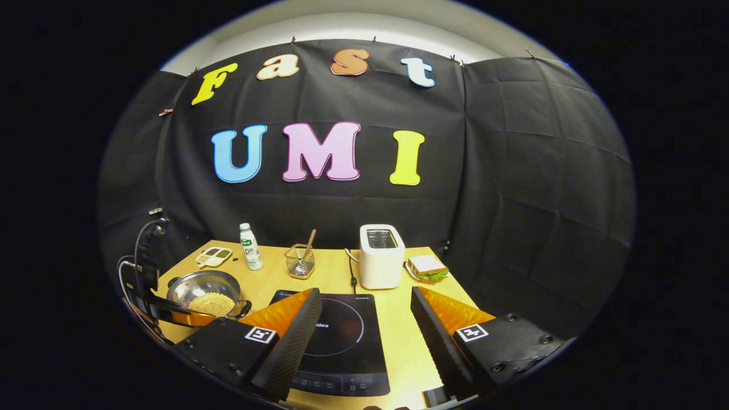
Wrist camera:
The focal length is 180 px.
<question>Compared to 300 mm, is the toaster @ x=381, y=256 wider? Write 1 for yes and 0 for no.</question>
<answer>0</answer>
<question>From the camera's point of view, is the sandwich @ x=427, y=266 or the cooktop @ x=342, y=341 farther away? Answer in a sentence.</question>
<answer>Of the cooktop @ x=342, y=341 and the sandwich @ x=427, y=266, the one farther from the camera is the sandwich.</answer>
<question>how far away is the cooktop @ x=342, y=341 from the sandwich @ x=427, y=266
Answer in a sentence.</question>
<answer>The direct distance between the sandwich @ x=427, y=266 and the cooktop @ x=342, y=341 works out to 40.6 cm.</answer>
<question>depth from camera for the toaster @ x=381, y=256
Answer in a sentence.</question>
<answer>The z-distance from the camera to the toaster @ x=381, y=256 is 50.2 cm.</answer>
